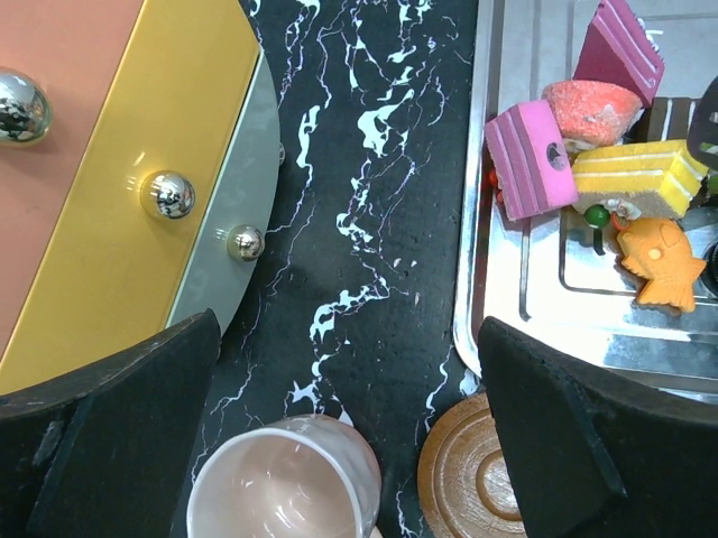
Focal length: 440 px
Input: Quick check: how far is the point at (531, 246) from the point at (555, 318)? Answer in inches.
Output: ~1.9in
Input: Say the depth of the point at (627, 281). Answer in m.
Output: Maybe 0.272m.
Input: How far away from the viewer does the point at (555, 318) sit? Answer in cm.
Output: Around 27.7cm.
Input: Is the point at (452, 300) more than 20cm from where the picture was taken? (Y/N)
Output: Y.
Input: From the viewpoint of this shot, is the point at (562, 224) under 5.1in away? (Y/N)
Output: N.
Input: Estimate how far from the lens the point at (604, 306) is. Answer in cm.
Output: Somewhere near 27.2cm.
